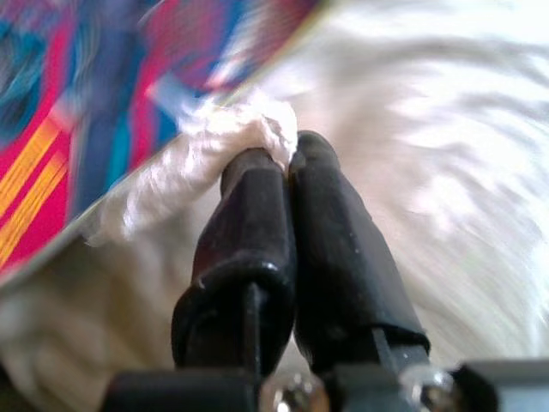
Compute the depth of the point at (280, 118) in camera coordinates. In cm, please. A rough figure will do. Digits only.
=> 9
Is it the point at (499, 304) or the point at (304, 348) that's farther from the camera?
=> point at (499, 304)
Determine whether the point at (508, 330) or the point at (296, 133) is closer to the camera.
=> point at (296, 133)
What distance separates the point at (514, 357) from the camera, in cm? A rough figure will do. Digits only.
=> 12
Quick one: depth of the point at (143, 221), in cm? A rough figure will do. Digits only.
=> 9
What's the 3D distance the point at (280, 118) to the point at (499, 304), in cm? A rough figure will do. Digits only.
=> 10
